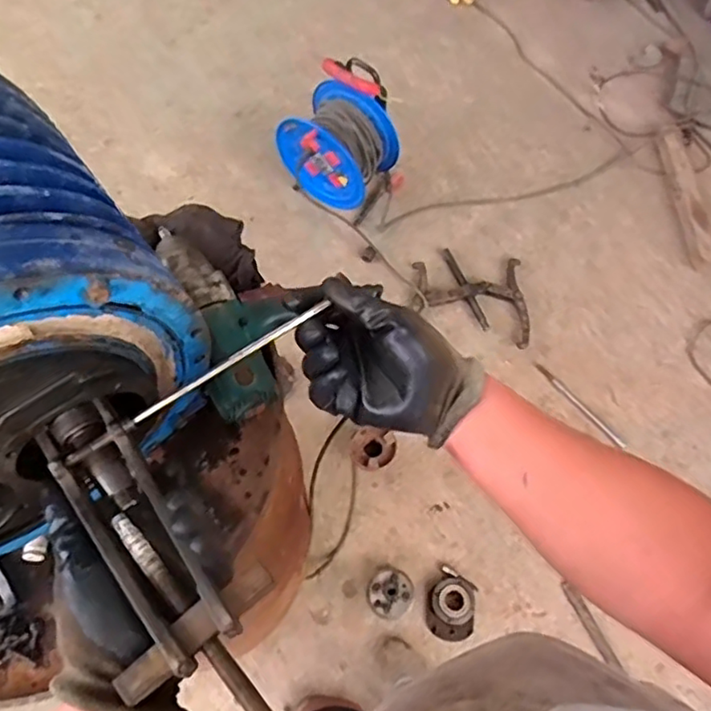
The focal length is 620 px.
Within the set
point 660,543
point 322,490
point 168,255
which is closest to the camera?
point 660,543

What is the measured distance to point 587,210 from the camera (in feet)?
6.994

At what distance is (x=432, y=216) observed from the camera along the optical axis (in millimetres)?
2077

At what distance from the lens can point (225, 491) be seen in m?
0.686

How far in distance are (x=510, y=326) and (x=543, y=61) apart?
1335mm

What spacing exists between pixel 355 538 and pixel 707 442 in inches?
40.37

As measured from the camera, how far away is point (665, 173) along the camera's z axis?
7.371ft

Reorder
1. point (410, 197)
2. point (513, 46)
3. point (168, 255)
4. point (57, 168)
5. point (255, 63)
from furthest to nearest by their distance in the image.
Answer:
point (513, 46) → point (255, 63) → point (410, 197) → point (168, 255) → point (57, 168)

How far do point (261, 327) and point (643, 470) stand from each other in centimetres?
41.9

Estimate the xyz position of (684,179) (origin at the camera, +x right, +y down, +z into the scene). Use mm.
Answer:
(1185, -633, 2231)

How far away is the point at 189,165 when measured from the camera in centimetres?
208.2

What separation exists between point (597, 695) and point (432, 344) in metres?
0.296

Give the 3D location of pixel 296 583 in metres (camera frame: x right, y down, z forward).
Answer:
(-0.135, 0.522, 1.418)

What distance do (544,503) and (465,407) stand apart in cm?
9.2

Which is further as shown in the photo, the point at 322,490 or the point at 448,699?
the point at 322,490

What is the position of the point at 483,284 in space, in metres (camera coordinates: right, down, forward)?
(0.392, -0.217, 1.899)

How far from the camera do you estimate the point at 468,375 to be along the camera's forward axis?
49.1 centimetres

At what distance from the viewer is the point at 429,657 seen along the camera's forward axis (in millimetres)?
1435

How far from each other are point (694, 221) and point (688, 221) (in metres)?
0.018

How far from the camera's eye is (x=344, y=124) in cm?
176.6

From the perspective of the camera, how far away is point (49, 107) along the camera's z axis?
1.956m

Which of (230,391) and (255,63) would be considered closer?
(230,391)

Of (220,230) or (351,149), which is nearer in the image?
(220,230)
